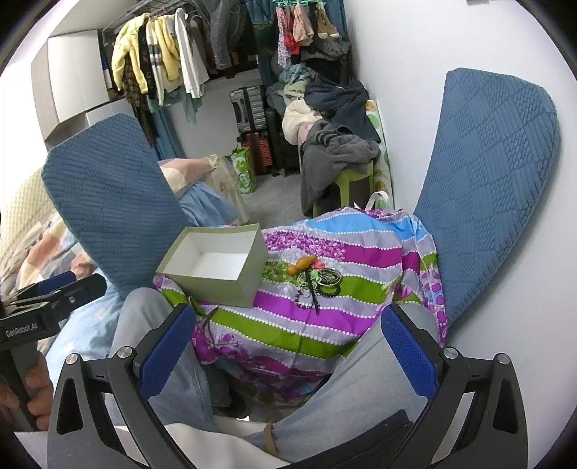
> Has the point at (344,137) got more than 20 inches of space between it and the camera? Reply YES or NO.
YES
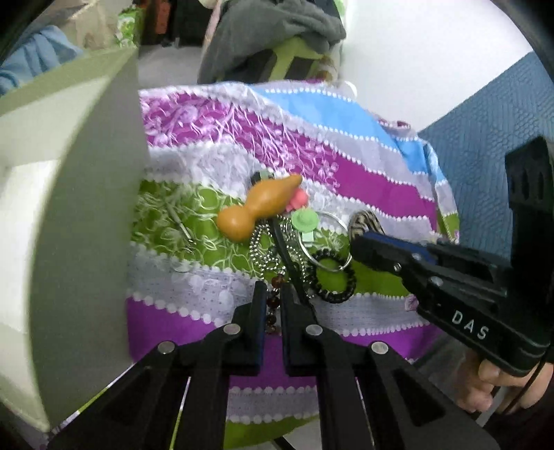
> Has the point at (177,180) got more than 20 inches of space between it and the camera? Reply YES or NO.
NO
